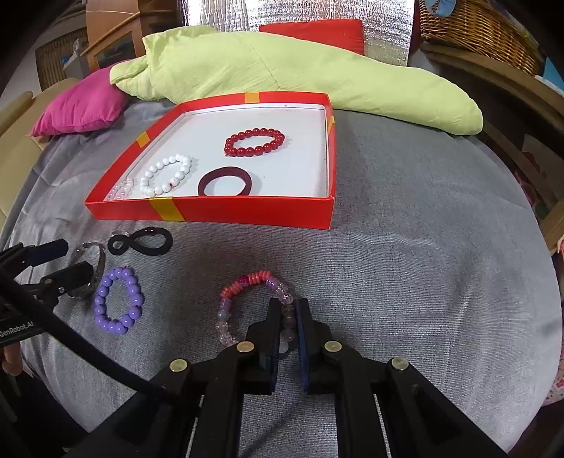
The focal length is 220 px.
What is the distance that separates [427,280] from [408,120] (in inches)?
13.00

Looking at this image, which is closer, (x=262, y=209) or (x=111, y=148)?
(x=262, y=209)

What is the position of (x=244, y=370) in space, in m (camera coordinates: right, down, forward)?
(-0.015, 0.044, 0.069)

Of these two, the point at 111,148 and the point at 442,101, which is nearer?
the point at 442,101

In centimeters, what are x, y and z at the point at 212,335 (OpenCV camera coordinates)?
(-4.4, 5.3, 11.9)

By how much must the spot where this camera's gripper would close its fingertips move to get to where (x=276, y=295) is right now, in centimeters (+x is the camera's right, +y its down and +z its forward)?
(-0.7, -0.8, 0.3)

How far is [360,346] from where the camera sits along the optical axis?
0.369 ft

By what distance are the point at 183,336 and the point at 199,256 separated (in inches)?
2.32

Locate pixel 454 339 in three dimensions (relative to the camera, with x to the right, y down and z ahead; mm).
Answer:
(118, 64, 107)

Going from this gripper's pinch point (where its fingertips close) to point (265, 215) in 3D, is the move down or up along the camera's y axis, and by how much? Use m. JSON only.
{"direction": "up", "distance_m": 0.060}

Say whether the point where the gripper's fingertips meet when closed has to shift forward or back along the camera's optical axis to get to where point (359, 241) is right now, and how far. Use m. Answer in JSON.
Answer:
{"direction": "forward", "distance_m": 0.023}

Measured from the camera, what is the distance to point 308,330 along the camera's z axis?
0.09 metres

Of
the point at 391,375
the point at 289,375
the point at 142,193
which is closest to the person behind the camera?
the point at 391,375

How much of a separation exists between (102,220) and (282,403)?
0.26 m

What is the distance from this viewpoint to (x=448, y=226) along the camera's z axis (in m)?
0.16

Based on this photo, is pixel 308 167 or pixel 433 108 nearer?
pixel 308 167

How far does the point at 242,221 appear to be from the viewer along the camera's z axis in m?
0.16

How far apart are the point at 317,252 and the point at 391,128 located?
0.930 ft

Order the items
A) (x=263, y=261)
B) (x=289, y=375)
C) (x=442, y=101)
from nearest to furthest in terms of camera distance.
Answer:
(x=289, y=375), (x=263, y=261), (x=442, y=101)

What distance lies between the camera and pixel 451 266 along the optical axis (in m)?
0.14

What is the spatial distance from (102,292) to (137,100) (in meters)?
0.56

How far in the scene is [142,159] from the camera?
0.24 m

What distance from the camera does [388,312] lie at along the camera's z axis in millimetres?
122

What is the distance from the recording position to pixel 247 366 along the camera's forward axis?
71 mm

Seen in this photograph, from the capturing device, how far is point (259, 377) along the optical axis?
0.218ft

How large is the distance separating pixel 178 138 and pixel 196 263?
9.08 inches

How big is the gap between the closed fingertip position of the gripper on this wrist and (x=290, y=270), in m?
0.03
